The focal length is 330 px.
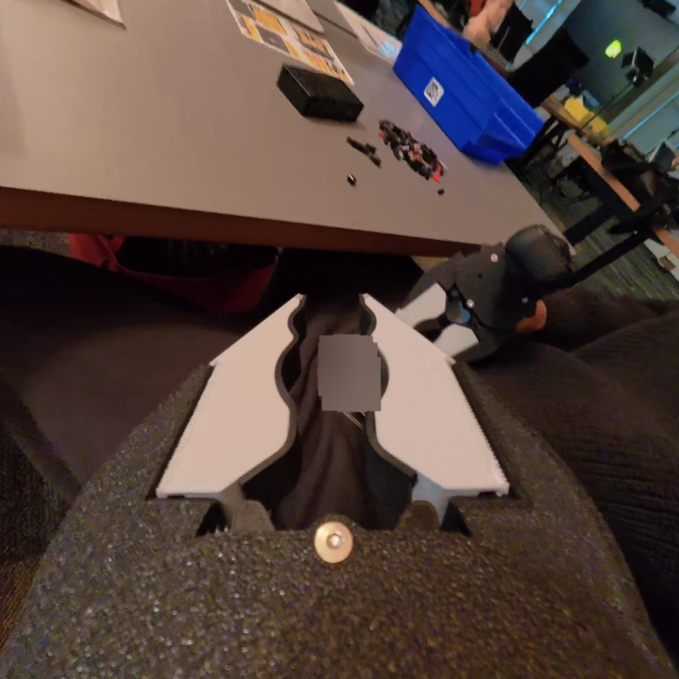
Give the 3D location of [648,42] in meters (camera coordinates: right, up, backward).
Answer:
(3.818, 3.692, -4.037)

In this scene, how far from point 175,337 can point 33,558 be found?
0.63 metres

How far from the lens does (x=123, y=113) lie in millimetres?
242

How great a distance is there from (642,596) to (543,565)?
0.19m

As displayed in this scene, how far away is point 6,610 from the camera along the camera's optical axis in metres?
0.56

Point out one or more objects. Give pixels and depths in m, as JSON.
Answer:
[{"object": "blue bin", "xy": [466, 88], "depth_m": 0.595}, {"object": "black box", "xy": [320, 94], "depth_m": 0.380}, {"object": "grey table", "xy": [156, 117], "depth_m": 0.257}]

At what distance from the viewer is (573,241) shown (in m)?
1.66

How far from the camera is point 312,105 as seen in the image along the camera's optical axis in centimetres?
38.0

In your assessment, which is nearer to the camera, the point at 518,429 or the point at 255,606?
the point at 255,606

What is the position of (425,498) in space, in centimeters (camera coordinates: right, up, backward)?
(1.7, -3.1, -6.6)

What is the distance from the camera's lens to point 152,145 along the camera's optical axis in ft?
0.79

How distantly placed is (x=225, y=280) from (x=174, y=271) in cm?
11.7

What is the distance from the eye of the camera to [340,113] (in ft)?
1.38

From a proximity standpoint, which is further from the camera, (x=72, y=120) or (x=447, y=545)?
(x=72, y=120)

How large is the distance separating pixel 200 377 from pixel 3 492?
0.84 meters

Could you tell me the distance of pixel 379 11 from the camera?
434.2 cm

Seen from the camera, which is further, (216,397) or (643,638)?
(216,397)

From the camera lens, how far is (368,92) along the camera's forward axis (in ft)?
1.78
